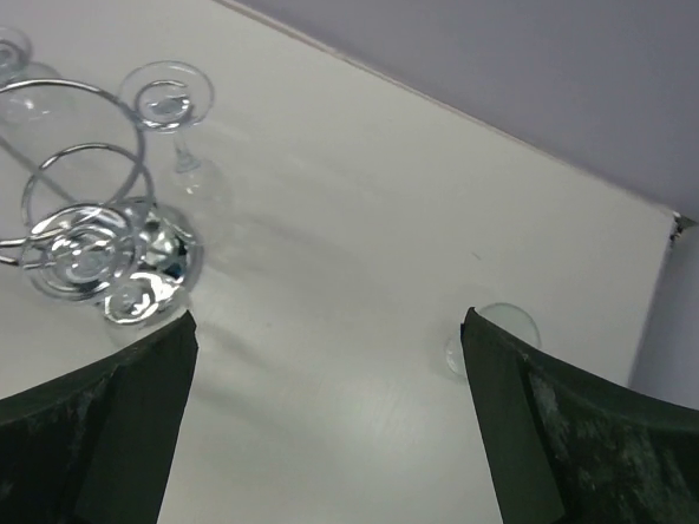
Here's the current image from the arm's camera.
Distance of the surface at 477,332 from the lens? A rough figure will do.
13 centimeters.
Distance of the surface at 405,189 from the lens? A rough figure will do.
61 centimeters.
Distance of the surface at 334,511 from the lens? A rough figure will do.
47 centimeters.
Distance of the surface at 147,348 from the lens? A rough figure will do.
11 centimeters.
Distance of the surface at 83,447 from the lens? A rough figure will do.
8 centimeters.
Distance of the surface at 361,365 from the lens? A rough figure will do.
53 centimeters.
